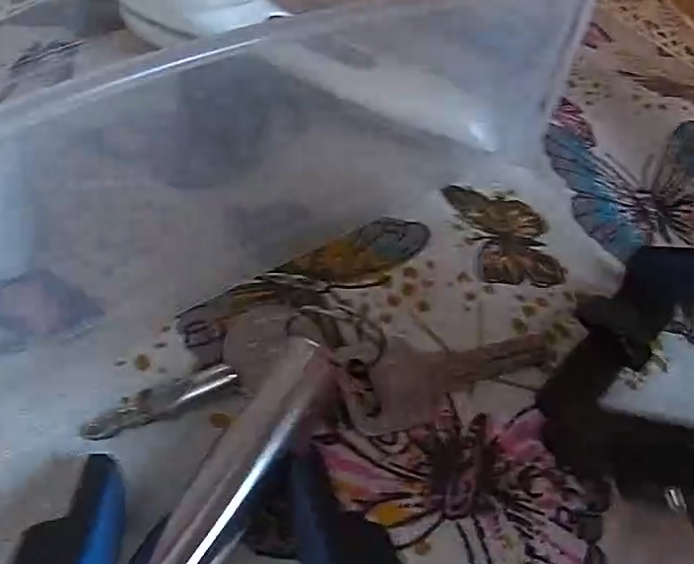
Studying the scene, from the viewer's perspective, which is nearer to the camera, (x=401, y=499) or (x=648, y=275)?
(x=401, y=499)

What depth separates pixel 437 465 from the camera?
0.430 feet

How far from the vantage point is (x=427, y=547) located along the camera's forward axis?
0.388ft

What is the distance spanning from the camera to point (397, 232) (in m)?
0.176

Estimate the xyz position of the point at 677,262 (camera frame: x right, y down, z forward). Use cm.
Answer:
(10.2, -0.7, 16.4)

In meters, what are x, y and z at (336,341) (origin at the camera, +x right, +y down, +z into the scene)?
(-0.002, 0.014, 0.147)

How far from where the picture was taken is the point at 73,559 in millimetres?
76

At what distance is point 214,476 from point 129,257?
0.047 m

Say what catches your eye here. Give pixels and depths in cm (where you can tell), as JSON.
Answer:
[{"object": "clear plastic bin", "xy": [50, 116]}, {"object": "chrome metal rod", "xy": [209, 530], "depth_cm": 10.2}]

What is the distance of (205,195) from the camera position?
4.71 inches

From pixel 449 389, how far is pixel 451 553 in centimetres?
4.0

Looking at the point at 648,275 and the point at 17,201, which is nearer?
the point at 17,201

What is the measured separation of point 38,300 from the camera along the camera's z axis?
0.107 m

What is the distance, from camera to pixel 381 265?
0.543ft

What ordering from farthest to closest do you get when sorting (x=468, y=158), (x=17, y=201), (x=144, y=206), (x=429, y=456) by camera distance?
(x=468, y=158), (x=429, y=456), (x=144, y=206), (x=17, y=201)

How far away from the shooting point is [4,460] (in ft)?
0.361

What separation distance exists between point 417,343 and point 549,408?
0.037 m

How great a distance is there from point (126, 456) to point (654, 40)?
1.202 ft
